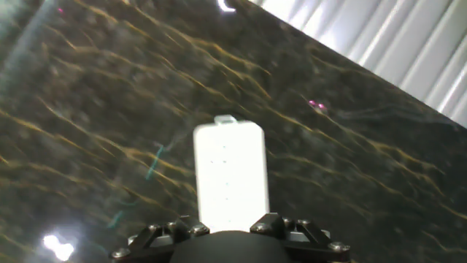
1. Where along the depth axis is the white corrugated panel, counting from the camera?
Approx. 0.411 meters
